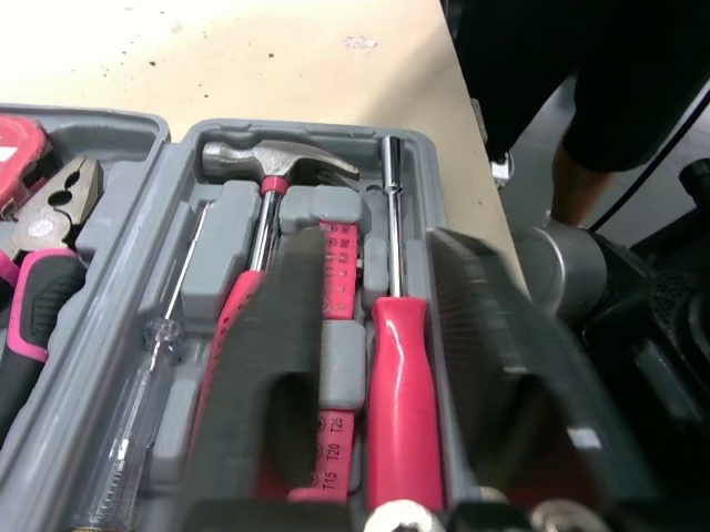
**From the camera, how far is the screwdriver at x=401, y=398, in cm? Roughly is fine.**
~13 centimeters

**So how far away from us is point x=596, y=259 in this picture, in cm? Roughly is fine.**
~33 centimeters

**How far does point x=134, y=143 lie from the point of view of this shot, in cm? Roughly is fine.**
~21 centimeters

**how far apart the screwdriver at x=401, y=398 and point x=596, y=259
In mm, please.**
~269 millimeters

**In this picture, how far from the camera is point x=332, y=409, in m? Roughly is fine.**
~0.13 meters

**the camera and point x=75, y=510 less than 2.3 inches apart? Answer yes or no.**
no

